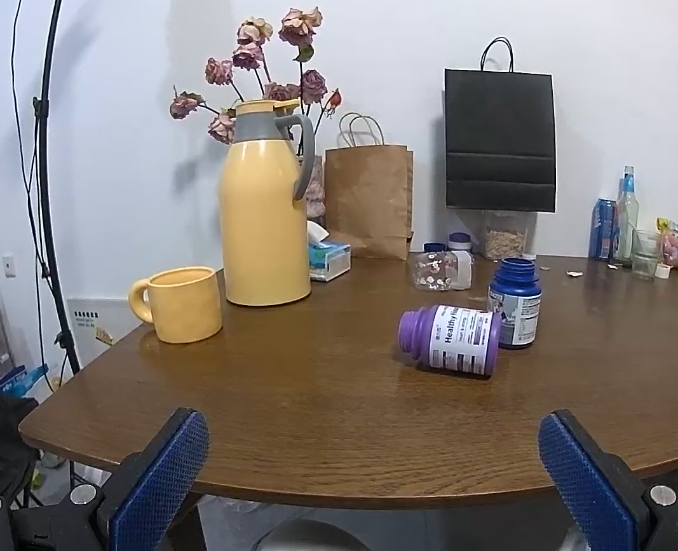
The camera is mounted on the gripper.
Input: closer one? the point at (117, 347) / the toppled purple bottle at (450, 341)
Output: Closer: the toppled purple bottle at (450, 341)
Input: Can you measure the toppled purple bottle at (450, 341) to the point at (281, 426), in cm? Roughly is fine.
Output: Estimated: 17 centimeters.
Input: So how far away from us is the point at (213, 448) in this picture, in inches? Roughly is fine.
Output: Somewhere near 10 inches.
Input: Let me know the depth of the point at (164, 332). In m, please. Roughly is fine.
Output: 0.45 meters from the camera.
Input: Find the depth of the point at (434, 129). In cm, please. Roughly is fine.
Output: It's roughly 88 centimeters from the lens.
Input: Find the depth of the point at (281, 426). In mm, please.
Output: 295 millimeters, roughly.
